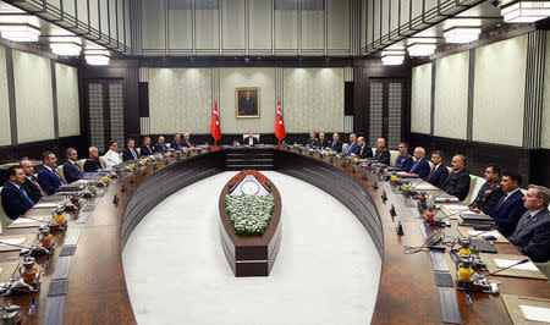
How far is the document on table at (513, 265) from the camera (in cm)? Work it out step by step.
Edges: (494, 263), (535, 266)
Physical size ≈ 27.0 cm
Apparent size = √((535 − 494)² + (266 − 263)²) = 41 px
Focal length ≈ 430 px
Distance from the camera = focal length × physical size ÷ apparent size = 430 × 27.0 ÷ 41 = 283.2 cm
